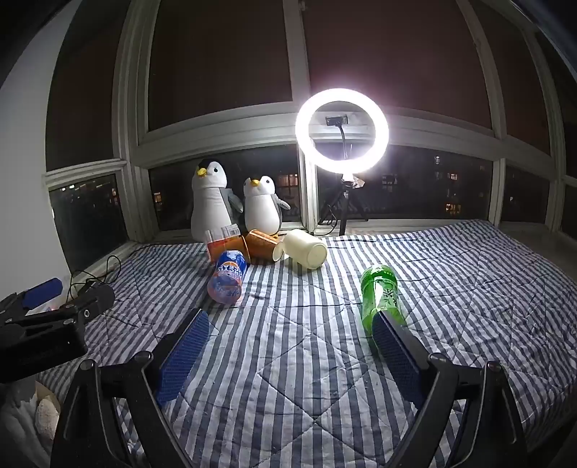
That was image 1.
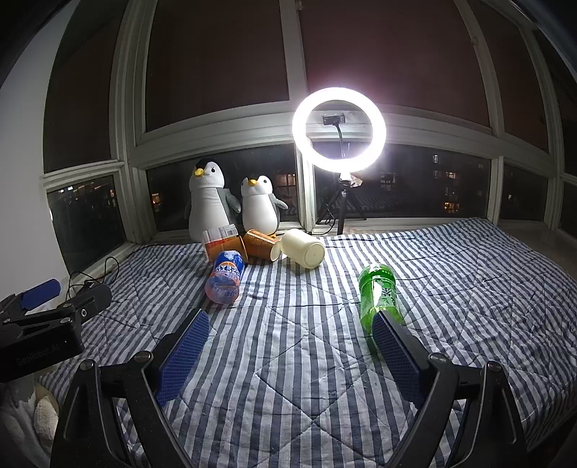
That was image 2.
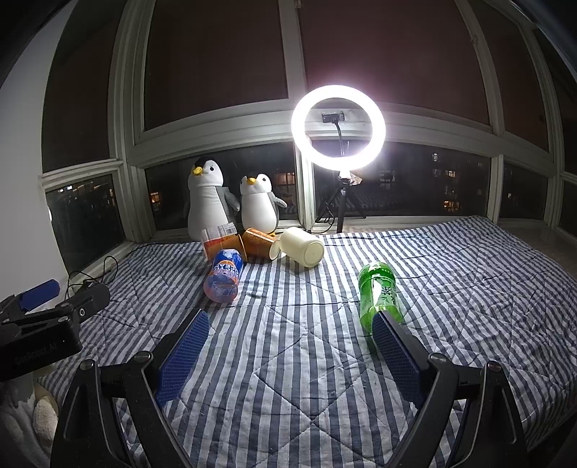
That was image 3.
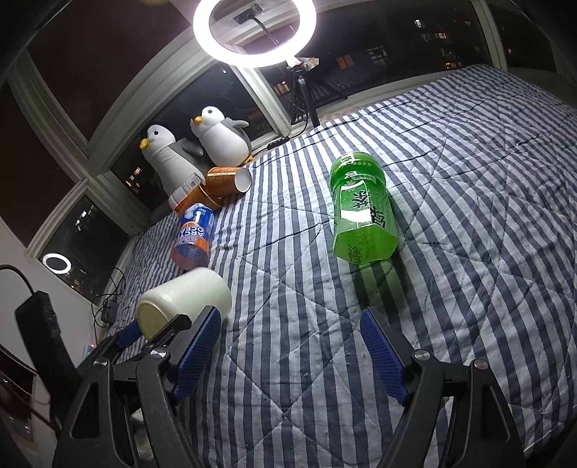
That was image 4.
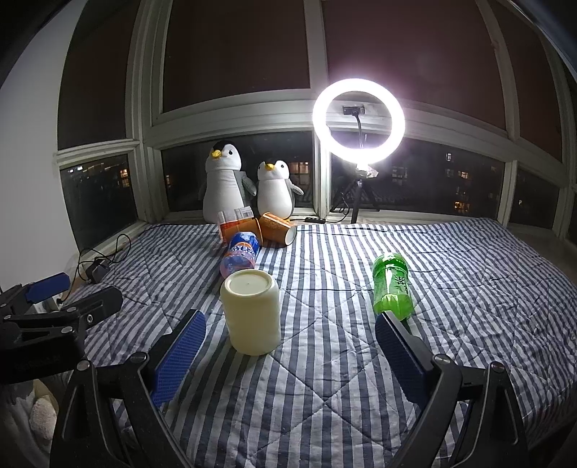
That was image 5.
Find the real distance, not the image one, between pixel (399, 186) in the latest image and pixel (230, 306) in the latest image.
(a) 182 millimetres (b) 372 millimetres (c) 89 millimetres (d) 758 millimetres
(d) 758 millimetres

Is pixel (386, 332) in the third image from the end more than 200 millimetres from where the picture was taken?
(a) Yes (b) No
(b) No

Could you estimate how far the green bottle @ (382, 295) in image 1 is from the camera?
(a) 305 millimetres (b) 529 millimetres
(a) 305 millimetres

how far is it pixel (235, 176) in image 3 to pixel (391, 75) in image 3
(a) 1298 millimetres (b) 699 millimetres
(b) 699 millimetres

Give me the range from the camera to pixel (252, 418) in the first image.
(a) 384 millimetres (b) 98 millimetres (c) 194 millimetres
(c) 194 millimetres

